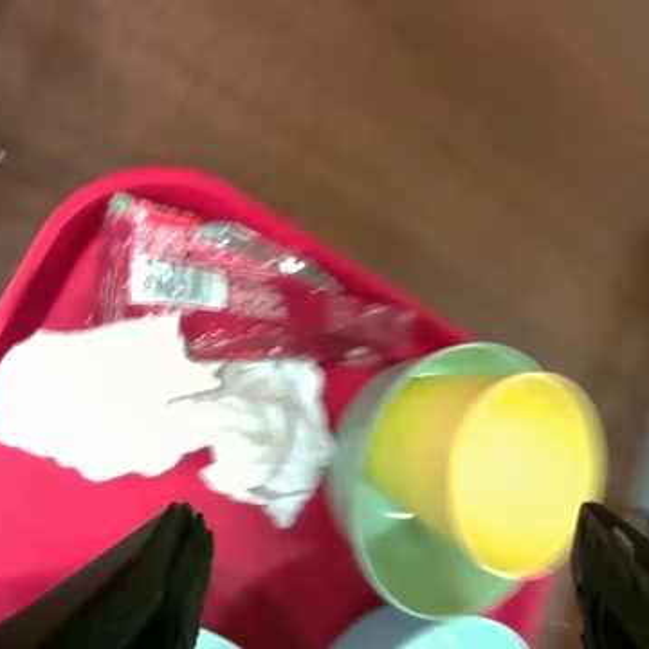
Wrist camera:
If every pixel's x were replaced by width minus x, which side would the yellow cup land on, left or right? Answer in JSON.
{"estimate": "left"}

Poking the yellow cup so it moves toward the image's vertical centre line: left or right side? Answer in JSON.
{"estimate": "right"}

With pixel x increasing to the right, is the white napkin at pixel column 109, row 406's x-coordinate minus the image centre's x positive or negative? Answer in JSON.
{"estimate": "negative"}

